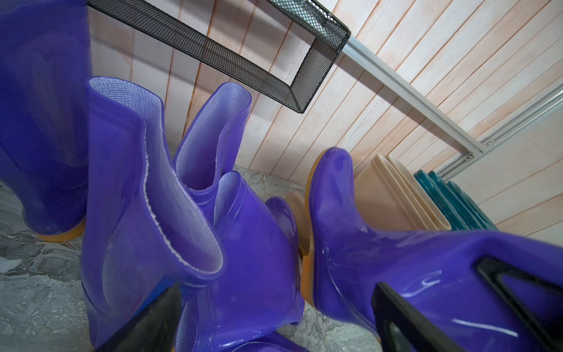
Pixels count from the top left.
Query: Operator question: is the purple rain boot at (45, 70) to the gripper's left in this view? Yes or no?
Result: Yes
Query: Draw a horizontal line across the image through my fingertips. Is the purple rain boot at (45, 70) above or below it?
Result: Above
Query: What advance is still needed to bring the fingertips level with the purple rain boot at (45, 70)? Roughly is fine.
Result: About 13 cm
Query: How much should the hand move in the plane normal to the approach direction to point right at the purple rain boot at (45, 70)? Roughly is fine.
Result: Left by 20 cm, then up by 9 cm
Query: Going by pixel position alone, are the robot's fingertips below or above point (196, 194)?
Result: Below
